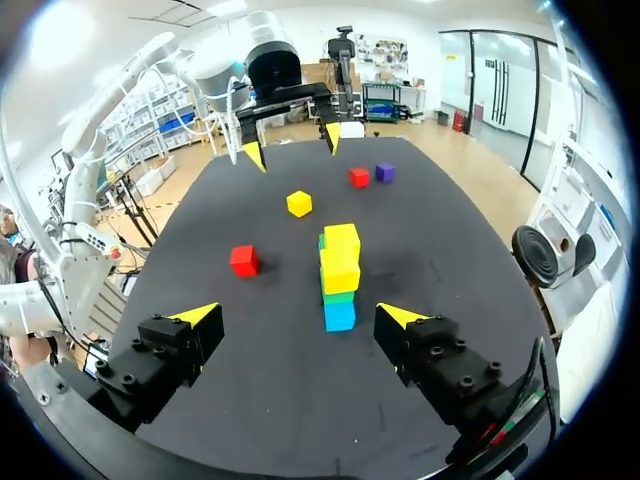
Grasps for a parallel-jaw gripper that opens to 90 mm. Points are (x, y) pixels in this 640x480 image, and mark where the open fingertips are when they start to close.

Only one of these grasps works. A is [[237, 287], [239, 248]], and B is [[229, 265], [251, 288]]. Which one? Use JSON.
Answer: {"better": "A", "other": "slips"}

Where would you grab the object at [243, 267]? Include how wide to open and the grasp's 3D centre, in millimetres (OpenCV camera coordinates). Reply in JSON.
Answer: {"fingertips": [[250, 286], [256, 246]], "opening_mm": 72, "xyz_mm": [-73, 45, 289]}

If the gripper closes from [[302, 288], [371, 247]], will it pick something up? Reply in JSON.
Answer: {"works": true}

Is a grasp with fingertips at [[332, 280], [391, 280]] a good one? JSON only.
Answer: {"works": false, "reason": "finger_hits_object"}

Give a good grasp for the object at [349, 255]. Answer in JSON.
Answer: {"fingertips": [[311, 269], [368, 266]]}

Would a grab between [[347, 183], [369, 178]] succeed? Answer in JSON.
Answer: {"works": true}

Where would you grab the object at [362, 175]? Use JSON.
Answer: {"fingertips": [[350, 185], [372, 180]]}

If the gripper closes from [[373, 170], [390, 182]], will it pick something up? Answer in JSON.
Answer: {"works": true}

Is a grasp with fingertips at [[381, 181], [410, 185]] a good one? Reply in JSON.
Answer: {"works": false, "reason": "slips"}

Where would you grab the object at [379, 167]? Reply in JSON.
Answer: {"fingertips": [[371, 173], [398, 177]]}

